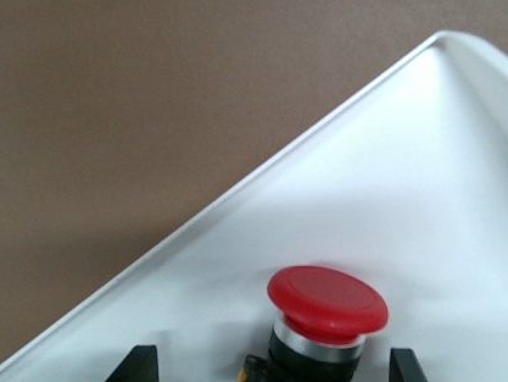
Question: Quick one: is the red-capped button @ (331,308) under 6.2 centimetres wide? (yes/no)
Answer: Yes

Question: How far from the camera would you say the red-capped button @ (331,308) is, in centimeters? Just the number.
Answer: 14.0

